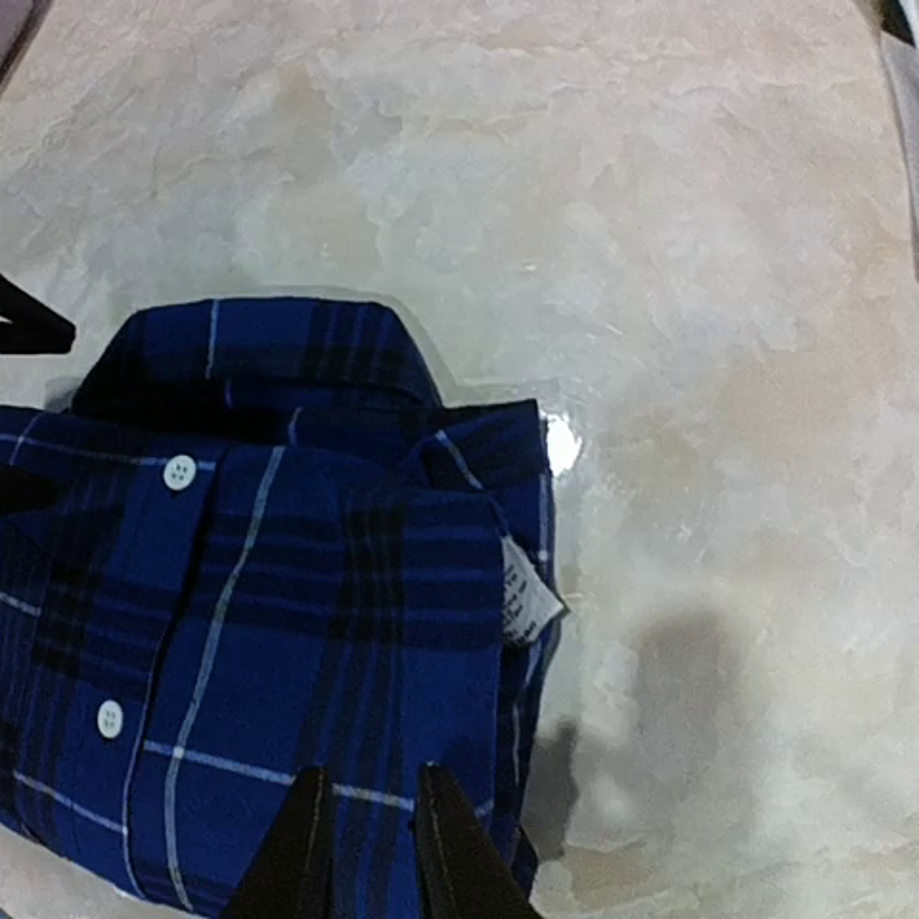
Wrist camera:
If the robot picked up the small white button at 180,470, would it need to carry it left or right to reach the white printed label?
Right.
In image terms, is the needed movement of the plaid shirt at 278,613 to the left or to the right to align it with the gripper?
Right.
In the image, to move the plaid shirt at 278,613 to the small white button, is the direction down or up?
Up.
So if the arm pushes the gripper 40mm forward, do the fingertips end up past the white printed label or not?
No.
